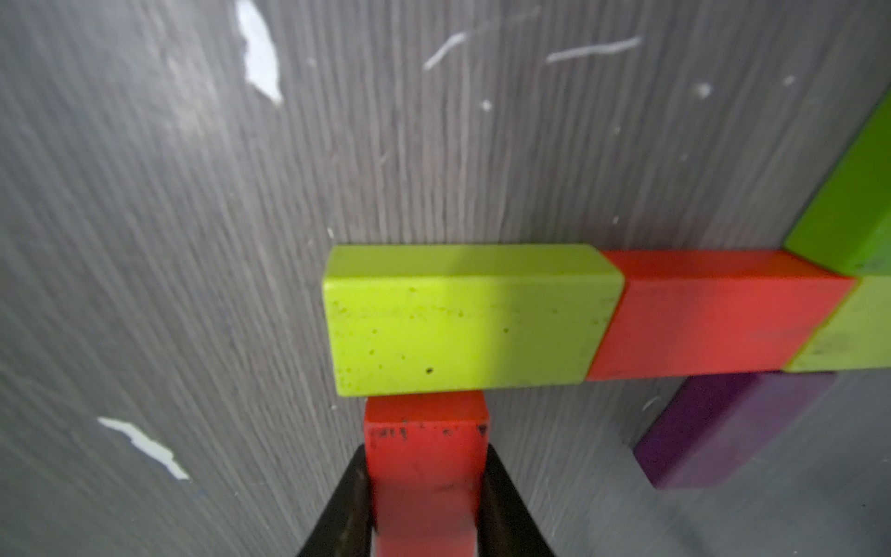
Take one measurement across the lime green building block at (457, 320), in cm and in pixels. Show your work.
Real span ≈ 5.7 cm
Edges: (327, 321), (609, 319)
Span in the image = √((609 − 327)² + (321 − 319)²) = 282 px
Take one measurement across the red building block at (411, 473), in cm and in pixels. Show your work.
Real span ≈ 2.7 cm
Edges: (369, 473), (482, 473)
Span in the image = 482 − 369 = 113 px
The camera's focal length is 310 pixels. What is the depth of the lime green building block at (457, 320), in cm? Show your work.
Depth = focal length × real span ÷ span in the image = 310 × 5.7 ÷ 282 = 6.3 cm
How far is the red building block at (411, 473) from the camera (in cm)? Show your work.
Depth = focal length × real span ÷ span in the image = 310 × 2.7 ÷ 113 = 7.4 cm
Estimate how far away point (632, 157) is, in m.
0.063
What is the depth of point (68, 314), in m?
0.069
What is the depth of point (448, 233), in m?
0.068
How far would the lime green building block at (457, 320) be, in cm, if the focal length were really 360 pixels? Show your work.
Depth = focal length × real span ÷ span in the image = 360 × 5.7 ÷ 282 = 7.3 cm
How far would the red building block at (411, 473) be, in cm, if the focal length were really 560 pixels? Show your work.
Depth = focal length × real span ÷ span in the image = 560 × 2.7 ÷ 113 = 13.4 cm
